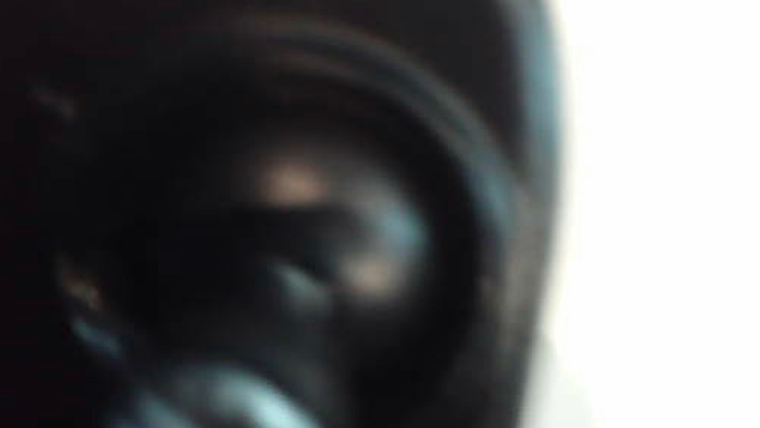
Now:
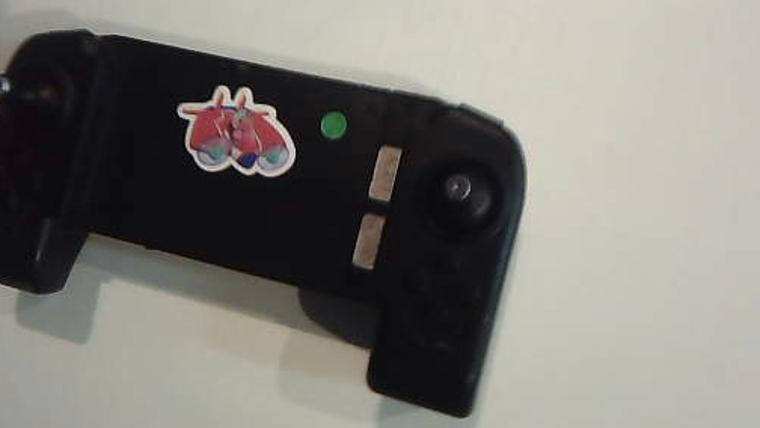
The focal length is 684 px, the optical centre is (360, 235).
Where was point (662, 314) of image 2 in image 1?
out of view
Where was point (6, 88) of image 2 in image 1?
out of view
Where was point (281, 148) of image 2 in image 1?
out of view
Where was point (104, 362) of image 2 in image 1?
out of view
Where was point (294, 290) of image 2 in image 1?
out of view
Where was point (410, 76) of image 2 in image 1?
out of view
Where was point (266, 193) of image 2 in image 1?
out of view
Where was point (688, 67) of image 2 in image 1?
out of view
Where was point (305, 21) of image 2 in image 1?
out of view
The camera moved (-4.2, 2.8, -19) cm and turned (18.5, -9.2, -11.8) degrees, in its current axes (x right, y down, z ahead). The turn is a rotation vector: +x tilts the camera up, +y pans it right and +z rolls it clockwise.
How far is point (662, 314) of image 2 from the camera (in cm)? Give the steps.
In image 1: out of view, so can't triangulate
Depth by eye: about 25.3 cm
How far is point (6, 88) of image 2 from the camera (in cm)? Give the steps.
In image 1: out of view, so can't triangulate
Depth by eye: about 25.7 cm
